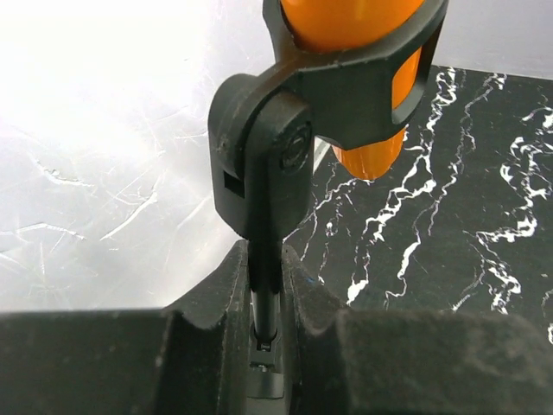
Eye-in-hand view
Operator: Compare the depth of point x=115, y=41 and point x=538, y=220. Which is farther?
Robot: Point x=538, y=220.
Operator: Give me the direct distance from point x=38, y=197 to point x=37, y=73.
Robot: 7.4 cm.
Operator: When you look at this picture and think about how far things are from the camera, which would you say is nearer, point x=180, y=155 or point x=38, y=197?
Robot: Point x=38, y=197.
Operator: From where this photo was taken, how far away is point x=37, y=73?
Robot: 19.1 cm.
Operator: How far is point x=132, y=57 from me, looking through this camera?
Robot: 23.8 cm.
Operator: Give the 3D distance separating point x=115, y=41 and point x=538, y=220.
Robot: 43.0 cm.
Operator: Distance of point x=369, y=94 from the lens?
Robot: 8.3 cm.
